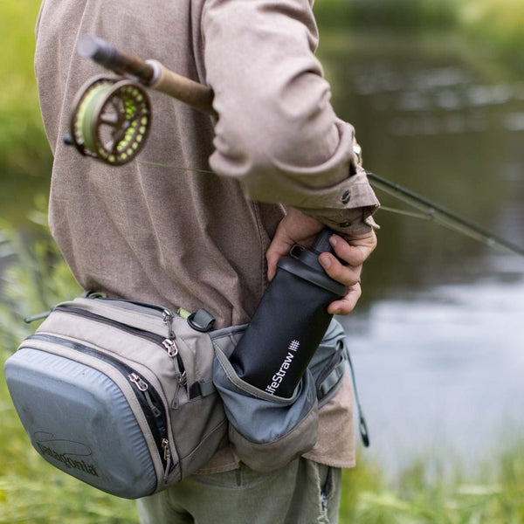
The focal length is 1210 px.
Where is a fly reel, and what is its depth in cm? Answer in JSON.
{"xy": [110, 120], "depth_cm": 136.1}
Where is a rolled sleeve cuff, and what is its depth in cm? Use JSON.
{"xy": [347, 205], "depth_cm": 146.1}
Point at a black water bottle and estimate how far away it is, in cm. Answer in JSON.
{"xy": [289, 320], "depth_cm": 152.4}
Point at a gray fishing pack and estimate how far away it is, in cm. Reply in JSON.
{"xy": [154, 396], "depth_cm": 148.6}
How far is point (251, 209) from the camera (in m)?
1.548
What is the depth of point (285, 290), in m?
1.528
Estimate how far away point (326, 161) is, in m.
1.377
